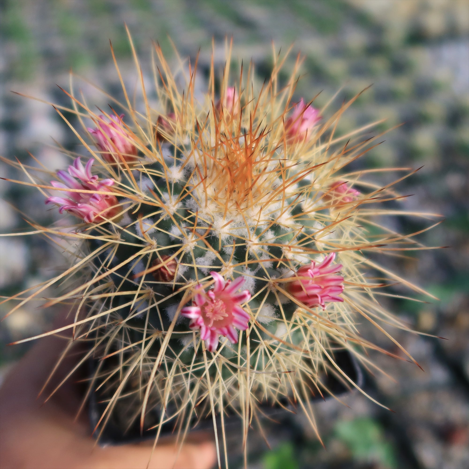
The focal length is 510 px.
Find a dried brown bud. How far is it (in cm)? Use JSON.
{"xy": [165, 126], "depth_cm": 14.3}
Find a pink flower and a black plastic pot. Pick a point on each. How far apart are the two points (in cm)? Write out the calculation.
Pink flower: pixel (219, 311), depth ≈ 11.2 cm
Black plastic pot: pixel (207, 425), depth ≈ 14.6 cm
Offset across the image ≈ 3.8 cm
Depth offset = 14.6 - 11.2 = 3.4 cm
Distance = √(offset across the image² + depth offset²) = √(3.8² + 3.4²) = 5.1 cm
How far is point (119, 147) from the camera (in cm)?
13.4
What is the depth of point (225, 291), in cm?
11.0
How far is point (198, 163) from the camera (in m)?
0.132
